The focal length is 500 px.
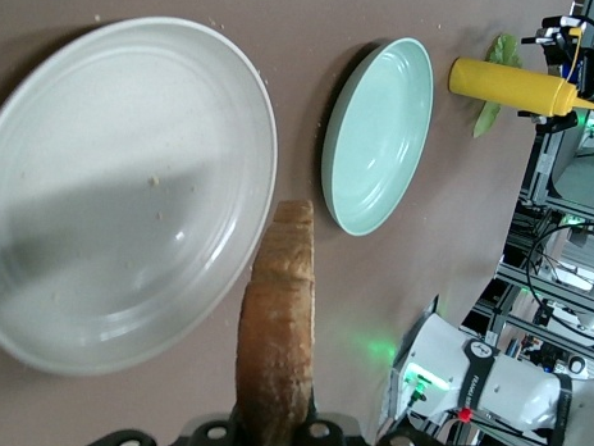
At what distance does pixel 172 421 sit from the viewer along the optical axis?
15.70 inches

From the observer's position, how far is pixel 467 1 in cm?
60.1

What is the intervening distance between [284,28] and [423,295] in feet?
2.199

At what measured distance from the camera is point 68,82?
0.220m

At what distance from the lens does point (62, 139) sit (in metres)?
0.230

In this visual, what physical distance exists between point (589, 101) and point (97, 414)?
0.696 m

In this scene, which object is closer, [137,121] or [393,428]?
[137,121]

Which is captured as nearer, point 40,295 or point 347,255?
point 40,295

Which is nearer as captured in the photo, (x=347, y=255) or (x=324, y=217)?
(x=324, y=217)

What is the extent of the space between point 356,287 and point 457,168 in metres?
0.320

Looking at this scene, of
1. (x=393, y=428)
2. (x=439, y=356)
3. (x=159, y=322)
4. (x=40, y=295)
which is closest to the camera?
(x=40, y=295)

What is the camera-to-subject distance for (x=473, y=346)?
35.86 inches

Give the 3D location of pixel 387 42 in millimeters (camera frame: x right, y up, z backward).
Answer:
(88, 175, -474)

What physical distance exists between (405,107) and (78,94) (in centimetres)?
37.5

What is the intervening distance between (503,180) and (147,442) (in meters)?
1.185

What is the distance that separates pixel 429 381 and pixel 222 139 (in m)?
0.740

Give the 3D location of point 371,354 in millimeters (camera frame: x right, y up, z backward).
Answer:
(117, -203, -773)

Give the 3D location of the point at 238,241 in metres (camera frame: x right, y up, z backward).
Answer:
(-0.042, -0.013, -0.362)

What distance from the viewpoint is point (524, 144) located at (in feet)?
4.033

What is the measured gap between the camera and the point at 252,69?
29.6 centimetres

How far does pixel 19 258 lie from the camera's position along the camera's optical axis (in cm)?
23.4

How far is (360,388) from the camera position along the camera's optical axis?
0.781m

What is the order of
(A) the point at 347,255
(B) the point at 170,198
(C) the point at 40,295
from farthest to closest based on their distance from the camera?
(A) the point at 347,255
(B) the point at 170,198
(C) the point at 40,295
